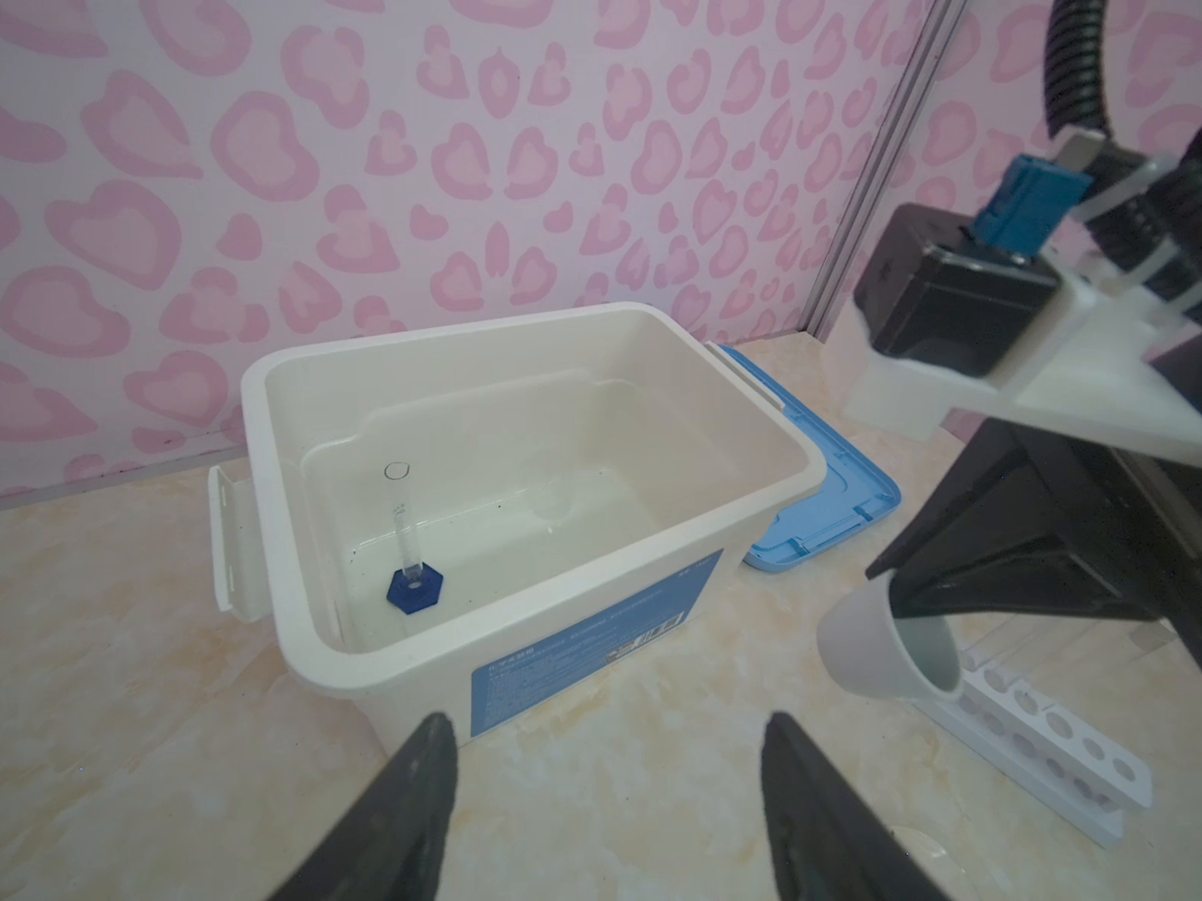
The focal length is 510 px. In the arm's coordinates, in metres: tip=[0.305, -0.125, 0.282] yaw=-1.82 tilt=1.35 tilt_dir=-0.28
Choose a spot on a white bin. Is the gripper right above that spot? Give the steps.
White bin: pixel (452, 338)
Going straight down, the gripper lands: below the image
Error right in the image ≈ -0.097 m
Error up in the image ≈ 0.303 m
Image right, in the arm's axes = (cos(yaw), sin(yaw)) = (cos(-1.82), sin(-1.82)) = (-0.247, -0.969)
Image up, in the arm's axes = (-sin(yaw), cos(yaw)) = (0.969, -0.247)
Move = error right × image right + error up × image up = -0.097 × (-0.247, -0.969) + 0.303 × (0.969, -0.247) = (0.318, 0.019) m
Target = tip + move = (0.305, -0.125) + (0.318, 0.019) = (0.623, -0.106) m
Distance to move = √(0.318² + 0.019²) = 0.319 m
Lined up (within 0.02 m)? 0.319 ≥ 0.02, so no
